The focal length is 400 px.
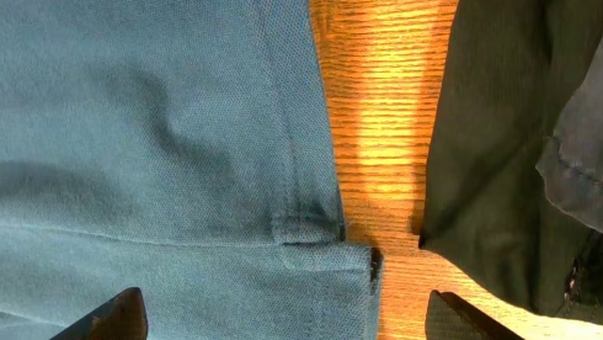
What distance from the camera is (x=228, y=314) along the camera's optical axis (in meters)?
0.187

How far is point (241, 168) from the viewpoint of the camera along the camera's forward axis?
0.178 metres

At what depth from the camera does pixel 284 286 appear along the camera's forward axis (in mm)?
179

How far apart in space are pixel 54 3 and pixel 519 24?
0.628 feet

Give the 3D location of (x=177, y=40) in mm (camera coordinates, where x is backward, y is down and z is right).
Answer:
(-169, -56, -53)

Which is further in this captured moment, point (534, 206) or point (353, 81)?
point (353, 81)

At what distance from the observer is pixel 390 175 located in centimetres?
17.0

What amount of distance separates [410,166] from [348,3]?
0.070 m

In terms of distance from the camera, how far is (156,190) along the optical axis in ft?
0.609

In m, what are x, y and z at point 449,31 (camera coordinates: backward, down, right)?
(-0.147, -0.051, 0.055)

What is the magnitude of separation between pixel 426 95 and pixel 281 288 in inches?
4.07

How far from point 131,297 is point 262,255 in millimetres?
96

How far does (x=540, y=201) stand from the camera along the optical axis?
136 millimetres

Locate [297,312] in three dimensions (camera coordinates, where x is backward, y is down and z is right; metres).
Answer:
(-0.178, 0.063, -0.002)

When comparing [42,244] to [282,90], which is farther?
[42,244]

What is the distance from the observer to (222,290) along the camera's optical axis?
0.186 meters

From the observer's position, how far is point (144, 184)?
187 mm

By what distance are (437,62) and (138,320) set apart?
0.430 ft

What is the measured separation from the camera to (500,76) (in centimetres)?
13.4

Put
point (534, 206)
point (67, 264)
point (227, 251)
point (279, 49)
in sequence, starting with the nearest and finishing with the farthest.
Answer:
1. point (534, 206)
2. point (279, 49)
3. point (227, 251)
4. point (67, 264)

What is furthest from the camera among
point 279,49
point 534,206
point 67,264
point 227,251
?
point 67,264

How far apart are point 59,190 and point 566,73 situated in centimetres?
22.0
